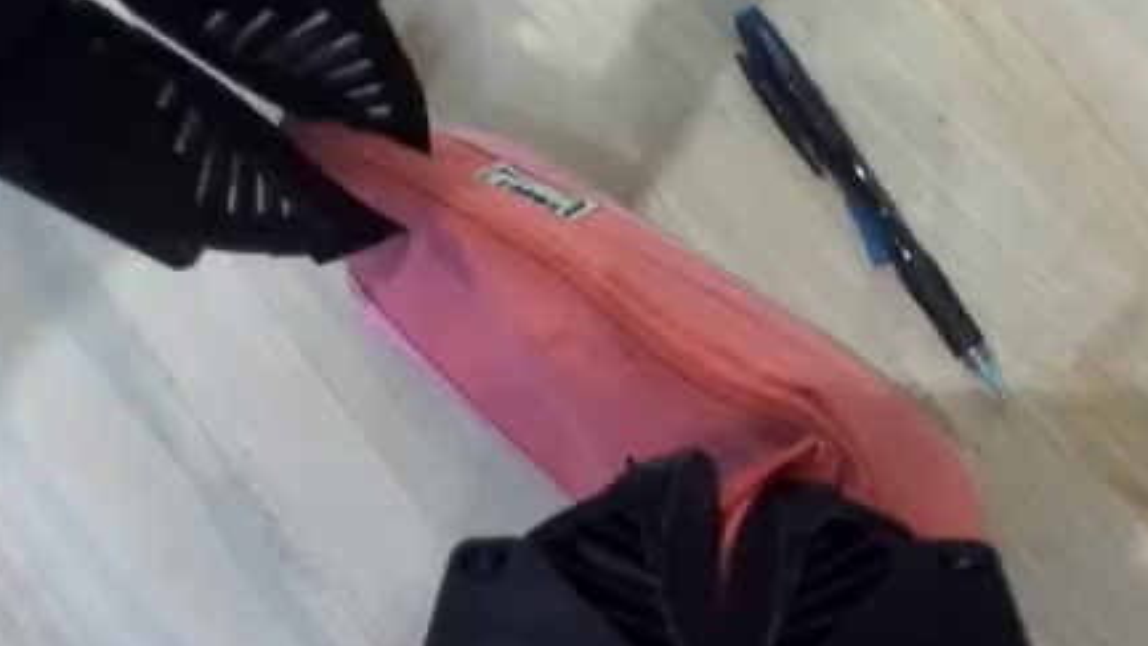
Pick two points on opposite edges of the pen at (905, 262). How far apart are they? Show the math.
Physical size ≈ 14.4 cm
Endpoints: (737, 17), (997, 396)
Size in pixels = sqrt((997 - 737)^2 + (396 - 17)^2) = 460 px
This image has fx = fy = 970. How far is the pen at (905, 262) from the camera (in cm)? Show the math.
Depth = focal length * physical size / size in pixels = 970 * 14.4 / 460 = 30.4 cm
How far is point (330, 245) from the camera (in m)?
0.264
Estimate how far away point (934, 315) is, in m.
0.298
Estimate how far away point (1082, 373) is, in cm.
29.7
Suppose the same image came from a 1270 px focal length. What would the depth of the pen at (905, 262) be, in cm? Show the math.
Depth = focal length * physical size / size in pixels = 1270 * 14.4 / 460 = 39.8 cm
